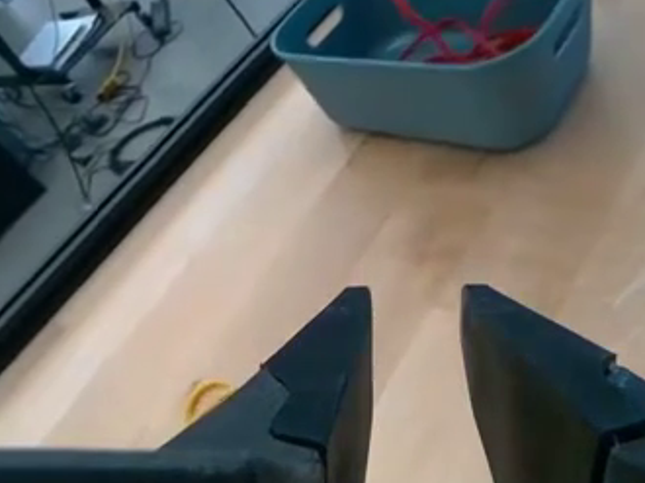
Question: Relative to the gripper, how far over to the left or right is the teal basket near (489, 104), in mm? No need to be exact.
Answer: 48 mm right

Question: The teal basket: how far in front of the fingers, along the direction the hand points, in mm? No need to be exact.
Answer: 176 mm

